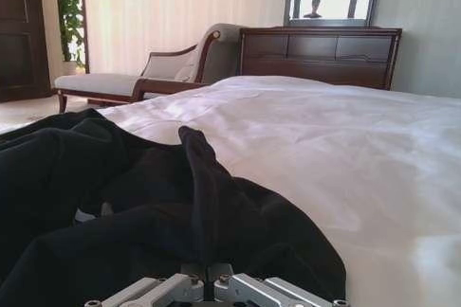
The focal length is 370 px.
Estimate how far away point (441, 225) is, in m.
0.36
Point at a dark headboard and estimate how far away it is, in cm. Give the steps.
Pixel: (351, 56)
Endpoints: (241, 51), (394, 59)
Apparent span = √((394 − 241)² + (59 − 51)²) = 153 px
True span ≈ 112.5 cm
Distance from the camera = focal length × true span ÷ apparent span = 370 × 112.5 ÷ 153 = 272.1 cm
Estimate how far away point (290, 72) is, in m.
2.90
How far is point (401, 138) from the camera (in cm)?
61.1
